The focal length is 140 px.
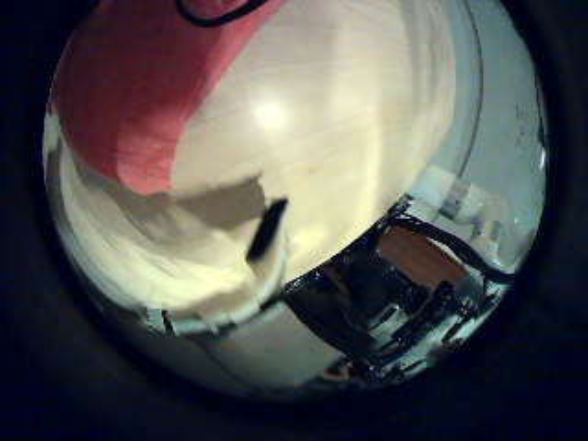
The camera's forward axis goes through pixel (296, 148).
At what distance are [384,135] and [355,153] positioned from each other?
3.7cm

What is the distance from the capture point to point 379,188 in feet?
0.44

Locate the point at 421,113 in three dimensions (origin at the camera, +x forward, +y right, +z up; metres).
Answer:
(0.135, 0.161, 0.046)

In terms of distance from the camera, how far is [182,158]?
0.151 ft

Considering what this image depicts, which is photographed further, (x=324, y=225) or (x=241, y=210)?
(x=324, y=225)

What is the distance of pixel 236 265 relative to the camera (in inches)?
3.16

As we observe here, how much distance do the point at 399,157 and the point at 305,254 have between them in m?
0.14

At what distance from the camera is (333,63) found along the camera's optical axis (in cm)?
6.2

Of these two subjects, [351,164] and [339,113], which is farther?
[351,164]

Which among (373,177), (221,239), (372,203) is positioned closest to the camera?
(221,239)

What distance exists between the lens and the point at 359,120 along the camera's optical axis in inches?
3.27

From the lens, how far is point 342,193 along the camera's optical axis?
4.04 inches

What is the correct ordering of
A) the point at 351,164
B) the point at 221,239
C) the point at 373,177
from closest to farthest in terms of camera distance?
1. the point at 221,239
2. the point at 351,164
3. the point at 373,177

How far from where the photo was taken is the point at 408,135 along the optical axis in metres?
0.13

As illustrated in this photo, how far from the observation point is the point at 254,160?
0.200 feet

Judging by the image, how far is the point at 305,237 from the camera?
103mm

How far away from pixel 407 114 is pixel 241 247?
18.2 centimetres

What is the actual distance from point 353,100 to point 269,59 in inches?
2.05

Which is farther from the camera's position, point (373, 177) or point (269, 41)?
point (373, 177)

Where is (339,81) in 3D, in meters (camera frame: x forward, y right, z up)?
(0.067, 0.022, 0.035)

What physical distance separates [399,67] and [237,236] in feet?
0.56

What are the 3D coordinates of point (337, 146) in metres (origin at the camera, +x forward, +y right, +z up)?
(0.081, 0.025, 0.002)

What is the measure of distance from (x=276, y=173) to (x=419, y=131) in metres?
0.20
